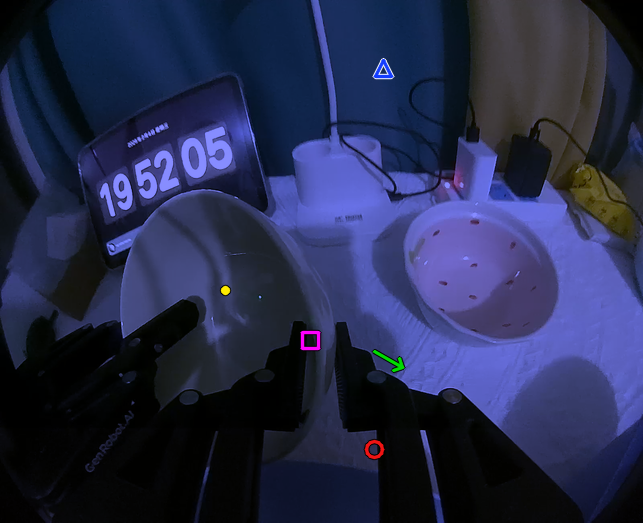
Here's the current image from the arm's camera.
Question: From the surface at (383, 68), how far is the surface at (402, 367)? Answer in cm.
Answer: 28.3

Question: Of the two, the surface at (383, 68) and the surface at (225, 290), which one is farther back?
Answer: surface at (383, 68)

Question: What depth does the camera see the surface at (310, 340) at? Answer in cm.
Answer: 10.2

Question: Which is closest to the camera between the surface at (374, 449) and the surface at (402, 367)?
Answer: surface at (374, 449)

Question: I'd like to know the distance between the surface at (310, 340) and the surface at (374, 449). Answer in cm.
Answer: 9.5

